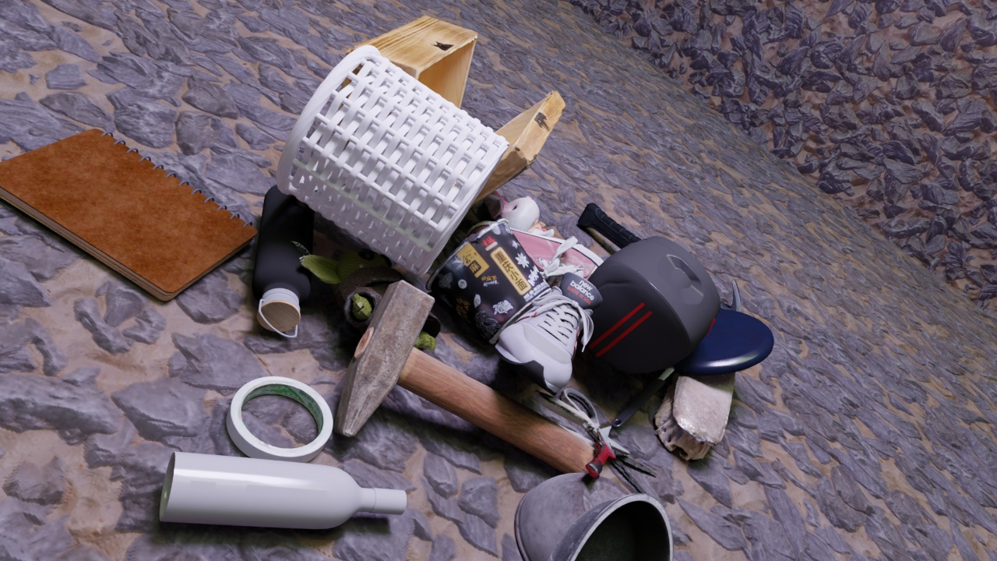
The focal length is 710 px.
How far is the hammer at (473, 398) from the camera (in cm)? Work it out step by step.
Edges: (336, 409), (593, 452)
Real size across the line of sight ≈ 27.4 cm
Apparent size = √((593 − 336)² + (452 − 409)²) = 261 px
Distance = focal length × real size ÷ apparent size = 710 × 27.4 ÷ 261 = 74.5 cm
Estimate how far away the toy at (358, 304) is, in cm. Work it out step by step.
Edges: (297, 246), (434, 350)
Real size across the line of sight ≈ 19.3 cm
Apparent size = √((434 − 297)² + (350 − 246)²) = 172 px
Distance = focal length × real size ÷ apparent size = 710 × 19.3 ÷ 172 = 79.7 cm
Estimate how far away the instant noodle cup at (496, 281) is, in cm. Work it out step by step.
Edges: (432, 293), (506, 221)
Real size across the line of sight ≈ 13.3 cm
Apparent size = √((506 − 432)² + (293 − 221)²) = 103 px
Distance = focal length × real size ÷ apparent size = 710 × 13.3 ÷ 103 = 91.7 cm
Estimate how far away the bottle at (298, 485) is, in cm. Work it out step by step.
Edges: (163, 485), (406, 505)
Real size across the line of sight ≈ 20.2 cm
Apparent size = √((406 − 163)² + (505 − 485)²) = 244 px
Distance = focal length × real size ÷ apparent size = 710 × 20.2 ÷ 244 = 58.8 cm
